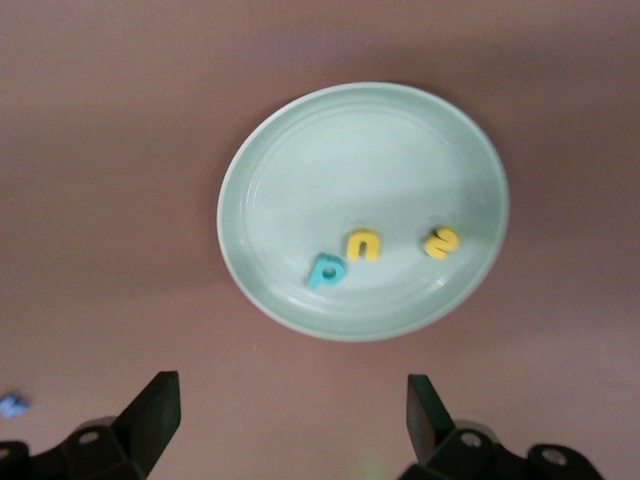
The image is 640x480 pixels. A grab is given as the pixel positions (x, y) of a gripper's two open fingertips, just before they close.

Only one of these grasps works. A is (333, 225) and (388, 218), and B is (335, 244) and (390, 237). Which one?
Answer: B

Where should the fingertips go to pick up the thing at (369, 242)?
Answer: [[363, 216], [363, 265]]

